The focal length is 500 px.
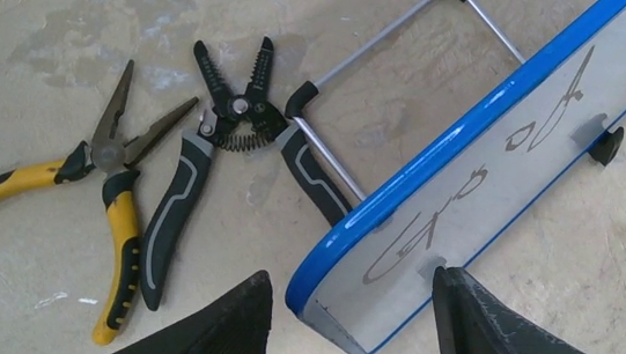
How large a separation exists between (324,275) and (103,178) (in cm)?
24.3

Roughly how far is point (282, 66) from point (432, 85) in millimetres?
100

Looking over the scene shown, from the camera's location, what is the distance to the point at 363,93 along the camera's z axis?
0.331m

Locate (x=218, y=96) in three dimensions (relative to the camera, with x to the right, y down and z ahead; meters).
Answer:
(-0.057, -0.049, 0.319)

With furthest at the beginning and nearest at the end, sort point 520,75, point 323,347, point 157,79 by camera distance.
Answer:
1. point 157,79
2. point 323,347
3. point 520,75

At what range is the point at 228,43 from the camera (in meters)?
0.331

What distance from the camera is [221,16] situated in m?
0.334

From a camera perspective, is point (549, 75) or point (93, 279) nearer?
point (549, 75)

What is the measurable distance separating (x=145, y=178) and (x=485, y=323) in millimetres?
254

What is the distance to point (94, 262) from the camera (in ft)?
1.000

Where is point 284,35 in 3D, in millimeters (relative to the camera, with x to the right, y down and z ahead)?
(-18, -92, 334)

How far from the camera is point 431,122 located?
330 mm

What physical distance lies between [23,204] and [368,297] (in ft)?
0.781

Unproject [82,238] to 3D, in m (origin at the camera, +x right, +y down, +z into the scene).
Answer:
(-0.131, 0.036, 0.307)

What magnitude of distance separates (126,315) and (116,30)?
172 mm

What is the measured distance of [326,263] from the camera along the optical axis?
10.3 centimetres

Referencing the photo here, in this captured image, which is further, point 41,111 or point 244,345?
point 41,111

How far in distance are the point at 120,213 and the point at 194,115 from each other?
73 millimetres

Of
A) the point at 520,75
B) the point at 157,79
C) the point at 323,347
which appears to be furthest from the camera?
the point at 157,79

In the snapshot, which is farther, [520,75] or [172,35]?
[172,35]

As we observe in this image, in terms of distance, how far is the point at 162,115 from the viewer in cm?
32.1

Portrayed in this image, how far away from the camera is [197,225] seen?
0.311 metres

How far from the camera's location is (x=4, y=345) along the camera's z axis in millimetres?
295
